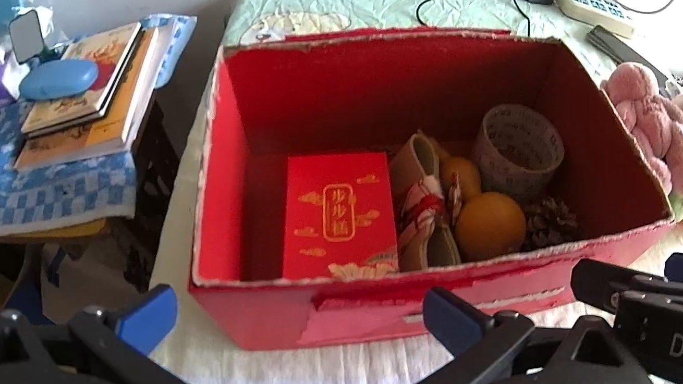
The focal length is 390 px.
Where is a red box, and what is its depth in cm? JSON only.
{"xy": [338, 199], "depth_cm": 28.8}
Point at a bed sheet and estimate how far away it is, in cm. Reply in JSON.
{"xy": [196, 350], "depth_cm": 28.0}
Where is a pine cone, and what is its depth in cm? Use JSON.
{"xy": [550, 221], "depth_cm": 26.8}
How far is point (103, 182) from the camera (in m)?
0.39
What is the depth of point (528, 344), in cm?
8.0
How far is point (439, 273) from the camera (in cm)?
16.5
